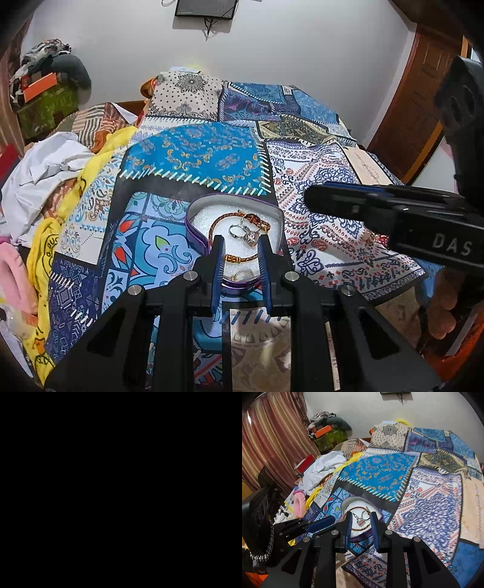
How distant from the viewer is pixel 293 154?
0.33m

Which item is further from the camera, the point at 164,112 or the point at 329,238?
the point at 164,112

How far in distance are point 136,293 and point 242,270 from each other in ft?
0.33

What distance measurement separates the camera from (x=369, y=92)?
1.42 meters

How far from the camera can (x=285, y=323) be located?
0.12 metres

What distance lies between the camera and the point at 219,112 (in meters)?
0.53

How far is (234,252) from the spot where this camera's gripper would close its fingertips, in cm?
3.7

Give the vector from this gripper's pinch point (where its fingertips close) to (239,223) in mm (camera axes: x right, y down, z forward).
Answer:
(-3, -6, 55)

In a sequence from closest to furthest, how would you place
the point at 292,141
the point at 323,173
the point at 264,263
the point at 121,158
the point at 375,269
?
the point at 264,263 → the point at 375,269 → the point at 121,158 → the point at 323,173 → the point at 292,141

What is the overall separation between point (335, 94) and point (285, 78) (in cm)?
55.1

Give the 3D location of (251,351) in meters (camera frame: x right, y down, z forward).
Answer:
(0.007, 0.127, 0.110)

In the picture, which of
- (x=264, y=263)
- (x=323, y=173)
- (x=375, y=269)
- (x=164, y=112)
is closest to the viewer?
(x=264, y=263)

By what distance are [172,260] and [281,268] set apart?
11.6 cm

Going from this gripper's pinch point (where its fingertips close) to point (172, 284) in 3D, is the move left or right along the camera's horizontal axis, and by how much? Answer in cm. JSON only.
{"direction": "left", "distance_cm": 3.1}

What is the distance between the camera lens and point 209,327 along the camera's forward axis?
0.410 feet

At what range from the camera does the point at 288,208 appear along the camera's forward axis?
9.66 inches

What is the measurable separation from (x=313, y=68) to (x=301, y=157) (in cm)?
143.5

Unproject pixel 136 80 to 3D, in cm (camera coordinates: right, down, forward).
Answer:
(-81.1, -87.5, 105.1)

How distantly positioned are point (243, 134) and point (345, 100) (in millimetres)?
1727

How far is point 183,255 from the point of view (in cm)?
16.9

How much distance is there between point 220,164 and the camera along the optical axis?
0.28 meters

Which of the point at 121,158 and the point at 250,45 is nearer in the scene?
the point at 121,158

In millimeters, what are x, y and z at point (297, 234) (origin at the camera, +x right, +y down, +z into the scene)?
(64, 46, 205)

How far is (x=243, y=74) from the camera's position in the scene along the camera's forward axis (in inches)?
48.34

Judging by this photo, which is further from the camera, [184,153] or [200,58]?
[200,58]

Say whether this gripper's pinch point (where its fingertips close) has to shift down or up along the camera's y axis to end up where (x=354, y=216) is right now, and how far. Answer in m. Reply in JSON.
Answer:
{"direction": "up", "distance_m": 0.023}

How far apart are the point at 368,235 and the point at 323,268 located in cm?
9.3
